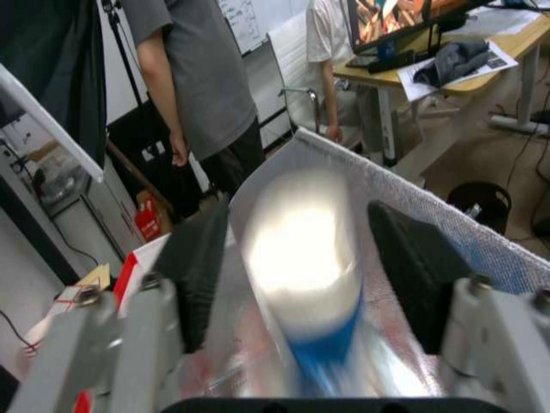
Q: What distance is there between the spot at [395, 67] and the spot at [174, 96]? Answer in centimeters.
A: 82 cm
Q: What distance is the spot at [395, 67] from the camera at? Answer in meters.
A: 1.05 m
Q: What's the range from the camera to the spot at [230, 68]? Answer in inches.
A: 40 in
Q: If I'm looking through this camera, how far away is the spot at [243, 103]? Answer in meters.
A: 1.07 m
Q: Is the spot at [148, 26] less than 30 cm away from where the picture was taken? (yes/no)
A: no
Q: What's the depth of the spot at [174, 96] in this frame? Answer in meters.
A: 0.96 m
